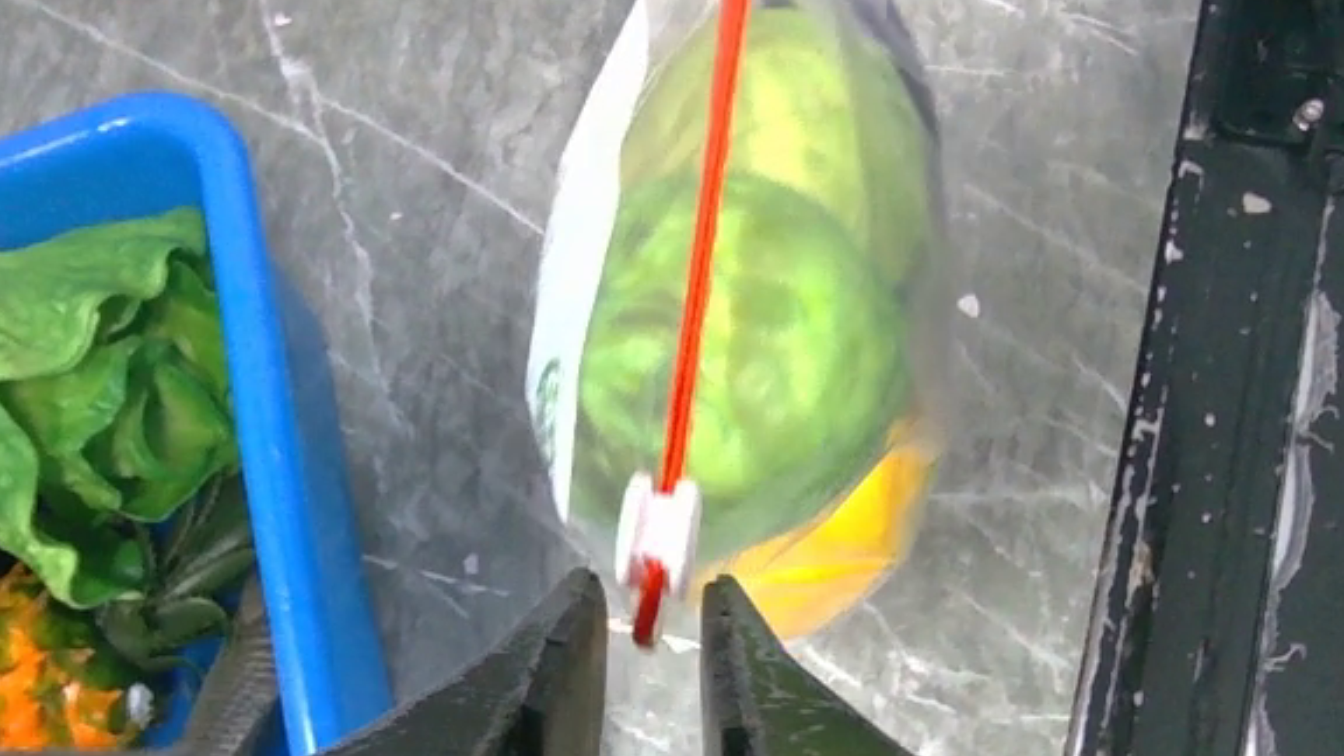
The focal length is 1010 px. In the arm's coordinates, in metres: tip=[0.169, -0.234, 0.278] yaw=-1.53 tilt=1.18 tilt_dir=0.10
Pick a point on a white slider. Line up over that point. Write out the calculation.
White slider: at (659, 533)
Where the gripper would land: (651, 591)
Gap right in the image: about 0.002 m
Gap up in the image: about 0.008 m
Image right, in the arm's axes = (cos(yaw), sin(yaw)) = (cos(-1.53), sin(-1.53)) = (0.041, -0.999)
Image up, in the arm's axes = (-sin(yaw), cos(yaw)) = (0.999, 0.041)
Move = gap right * image right + gap up * image up = 0.002 * (0.041, -0.999) + 0.008 * (0.999, 0.041) = (0.008, -0.002) m
New position = tip + move = (0.169, -0.234) + (0.008, -0.002) = (0.177, -0.236) m
Length of the move = sqrt(0.008^2 + (-0.002)^2) = 0.008 m
Lined up to begin with (within 0.02 m)? 0.008 < 0.02, so yes
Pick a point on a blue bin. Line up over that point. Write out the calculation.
Blue bin: at (264, 376)
Where the gripper would land: (651, 591)
Gap right in the image: about -0.159 m
Gap up in the image: about 0.098 m
Image right, in the arm's axes = (cos(yaw), sin(yaw)) = (cos(-1.53), sin(-1.53)) = (0.041, -0.999)
Image up, in the arm's axes = (-sin(yaw), cos(yaw)) = (0.999, 0.041)
Move = gap right * image right + gap up * image up = -0.159 * (0.041, -0.999) + 0.098 * (0.999, 0.041) = (0.091, 0.163) m
New position = tip + move = (0.169, -0.234) + (0.091, 0.163) = (0.260, -0.071) m
Length of the move = sqrt(0.091^2 + 0.163^2) = 0.187 m
Lined up to begin with (within 0.02 m)? 0.187 >= 0.02, so no
